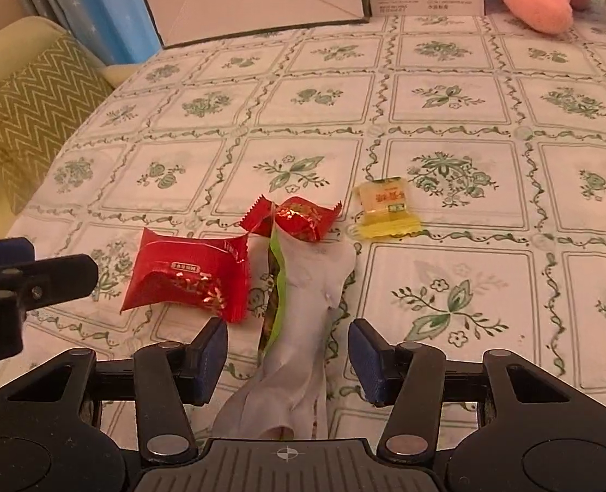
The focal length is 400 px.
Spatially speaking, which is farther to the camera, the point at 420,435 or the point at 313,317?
the point at 313,317

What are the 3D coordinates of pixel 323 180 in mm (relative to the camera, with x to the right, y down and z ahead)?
(13, -40, 247)

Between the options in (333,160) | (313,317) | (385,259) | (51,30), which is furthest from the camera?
(51,30)

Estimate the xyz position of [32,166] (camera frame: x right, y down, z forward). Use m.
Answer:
(-0.703, -0.202, 0.883)

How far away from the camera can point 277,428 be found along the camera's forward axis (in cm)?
11.6

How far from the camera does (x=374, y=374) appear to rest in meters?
0.100

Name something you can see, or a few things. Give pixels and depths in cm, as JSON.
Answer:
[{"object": "red twisted candy", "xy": [299, 219], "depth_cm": 20.9}, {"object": "pale wrapper", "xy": [310, 322], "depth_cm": 16.1}]

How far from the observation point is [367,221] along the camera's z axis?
0.209 m

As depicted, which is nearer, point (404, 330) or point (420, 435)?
point (420, 435)

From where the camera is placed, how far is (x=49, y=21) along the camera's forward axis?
38.26 inches

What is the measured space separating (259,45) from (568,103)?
32.1cm

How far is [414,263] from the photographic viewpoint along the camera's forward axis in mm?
196

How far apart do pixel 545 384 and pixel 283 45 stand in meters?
0.412

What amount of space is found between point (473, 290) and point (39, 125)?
1.080 metres

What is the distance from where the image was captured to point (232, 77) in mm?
367

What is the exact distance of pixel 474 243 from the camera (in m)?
0.194

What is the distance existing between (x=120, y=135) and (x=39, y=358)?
0.220 metres

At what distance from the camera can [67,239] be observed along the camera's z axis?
264 mm
